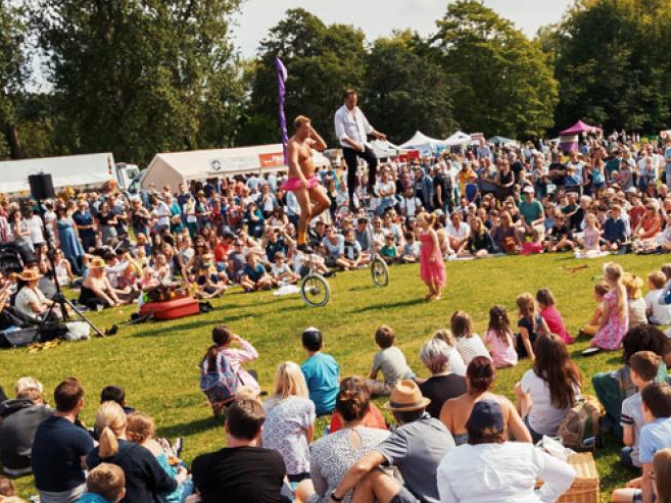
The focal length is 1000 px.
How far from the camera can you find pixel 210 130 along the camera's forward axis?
157 feet

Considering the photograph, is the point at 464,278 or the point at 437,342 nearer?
the point at 437,342

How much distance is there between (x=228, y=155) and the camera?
43726 millimetres

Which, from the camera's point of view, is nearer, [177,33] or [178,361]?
[178,361]

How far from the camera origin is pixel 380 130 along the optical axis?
7076 cm

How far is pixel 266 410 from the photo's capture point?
8591mm

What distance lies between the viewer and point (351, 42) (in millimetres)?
76300

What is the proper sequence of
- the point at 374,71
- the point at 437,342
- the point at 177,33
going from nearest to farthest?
the point at 437,342 → the point at 177,33 → the point at 374,71

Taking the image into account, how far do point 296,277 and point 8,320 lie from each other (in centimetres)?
587

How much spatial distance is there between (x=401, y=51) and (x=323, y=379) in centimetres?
6551

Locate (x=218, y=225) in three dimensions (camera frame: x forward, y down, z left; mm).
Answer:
(27168, -560, 2723)

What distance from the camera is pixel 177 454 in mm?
10008

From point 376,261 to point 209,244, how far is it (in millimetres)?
4968

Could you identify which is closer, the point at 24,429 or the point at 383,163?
the point at 24,429

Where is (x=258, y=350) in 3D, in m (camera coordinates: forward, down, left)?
(15.44, 1.52, 1.00)

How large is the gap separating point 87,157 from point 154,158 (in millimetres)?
2416

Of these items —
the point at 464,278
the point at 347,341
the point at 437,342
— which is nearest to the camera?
the point at 437,342

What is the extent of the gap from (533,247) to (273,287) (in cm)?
641

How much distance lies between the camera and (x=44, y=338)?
1836cm

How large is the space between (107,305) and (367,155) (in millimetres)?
6122

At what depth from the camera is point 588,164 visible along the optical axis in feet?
99.2

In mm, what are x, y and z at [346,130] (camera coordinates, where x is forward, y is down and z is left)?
(18949, -2171, -381)

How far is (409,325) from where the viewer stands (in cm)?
1575
